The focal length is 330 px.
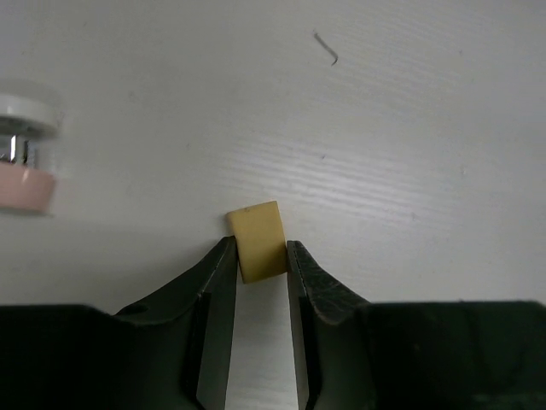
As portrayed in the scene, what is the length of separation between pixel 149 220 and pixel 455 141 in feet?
0.53

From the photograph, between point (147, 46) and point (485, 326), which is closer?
point (485, 326)

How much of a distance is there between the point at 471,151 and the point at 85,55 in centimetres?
19.6

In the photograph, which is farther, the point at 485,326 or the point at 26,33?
the point at 26,33

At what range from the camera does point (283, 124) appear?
161 mm

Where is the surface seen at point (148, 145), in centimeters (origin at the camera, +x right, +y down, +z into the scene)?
(-5.7, -2.9, 15.0)

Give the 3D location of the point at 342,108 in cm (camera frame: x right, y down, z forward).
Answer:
(3.4, -5.1, 16.7)

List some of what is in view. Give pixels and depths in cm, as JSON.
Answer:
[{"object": "beige eraser", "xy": [254, 224], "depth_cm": 14.6}, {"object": "worktop", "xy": [384, 129], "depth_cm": 17.0}]

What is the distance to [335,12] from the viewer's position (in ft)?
0.56

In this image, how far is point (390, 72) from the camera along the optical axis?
0.567ft

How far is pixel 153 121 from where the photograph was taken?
0.496ft

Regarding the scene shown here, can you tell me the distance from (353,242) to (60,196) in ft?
0.44

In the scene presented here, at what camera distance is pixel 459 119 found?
178 millimetres

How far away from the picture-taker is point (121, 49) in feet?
0.49

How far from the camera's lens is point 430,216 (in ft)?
0.56

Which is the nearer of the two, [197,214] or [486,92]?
[197,214]

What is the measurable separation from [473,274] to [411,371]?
0.17 meters

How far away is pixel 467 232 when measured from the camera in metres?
0.17
